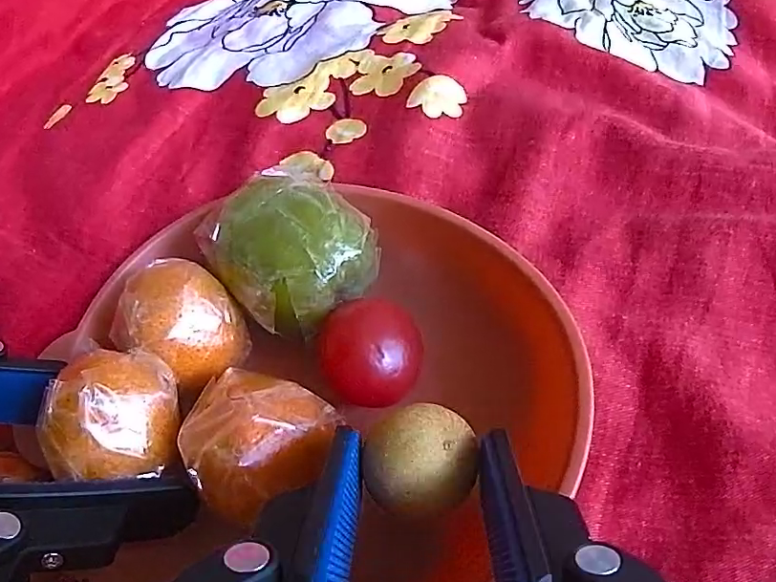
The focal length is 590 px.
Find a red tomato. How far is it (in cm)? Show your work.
Pixel: (372, 351)
Endpoints: (317, 365), (422, 341)
Size in pixels = √((422 − 317)² + (365 − 341)²) = 108 px
Real size ≈ 2.8 cm
Depth = focal length × real size ÷ size in pixels = 590 × 2.8 ÷ 108 = 15.3 cm
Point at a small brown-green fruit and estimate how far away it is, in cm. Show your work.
Pixel: (420, 455)
Endpoints: (420, 402), (420, 518)
Size in pixels = 518 − 402 = 116 px
Real size ≈ 2.4 cm
Depth = focal length × real size ÷ size in pixels = 590 × 2.4 ÷ 116 = 12.2 cm
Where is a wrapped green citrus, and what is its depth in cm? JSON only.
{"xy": [293, 249], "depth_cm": 15.2}
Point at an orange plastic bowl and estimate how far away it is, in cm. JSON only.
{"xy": [522, 285], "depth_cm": 14.7}
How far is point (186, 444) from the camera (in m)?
0.121
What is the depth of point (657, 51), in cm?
22.2
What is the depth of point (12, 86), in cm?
30.0
